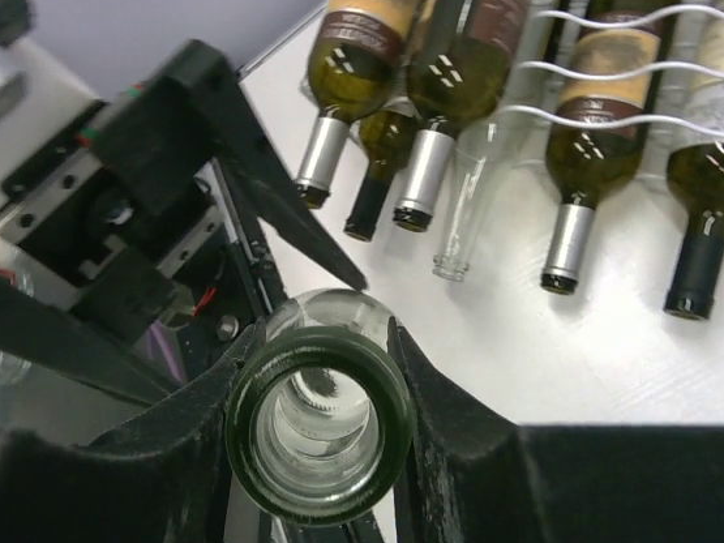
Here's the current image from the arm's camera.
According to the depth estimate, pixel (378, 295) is 52.1 cm from the camera.
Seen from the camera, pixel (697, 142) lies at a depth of 35.8 cm.
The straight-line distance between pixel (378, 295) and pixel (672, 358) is 25.9 cm.
